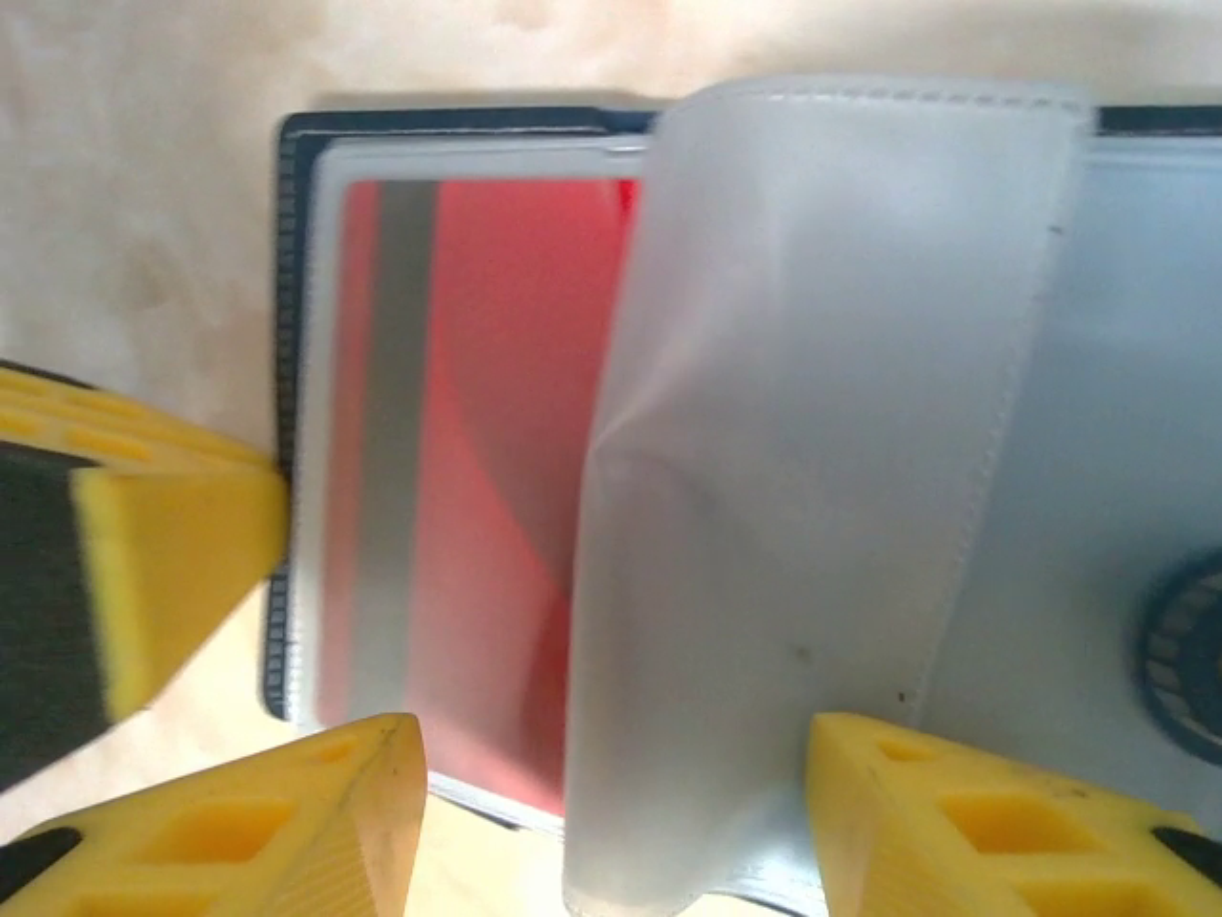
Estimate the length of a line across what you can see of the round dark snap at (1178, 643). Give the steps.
Real span ≈ 1.9 cm
Opposite edges: (1178, 568), (1178, 744)
Span in the image = 744 − 568 = 176 px
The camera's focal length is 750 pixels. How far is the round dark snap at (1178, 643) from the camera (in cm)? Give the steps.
Distance from the camera = focal length × real span ÷ span in the image = 750 × 1.9 ÷ 176 = 8.1 cm
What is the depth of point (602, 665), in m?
0.102
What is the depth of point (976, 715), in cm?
8.6
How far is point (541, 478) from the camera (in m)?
0.106
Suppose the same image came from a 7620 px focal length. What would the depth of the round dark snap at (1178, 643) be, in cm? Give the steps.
Distance from the camera = focal length × real span ÷ span in the image = 7620 × 1.9 ÷ 176 = 82.3 cm
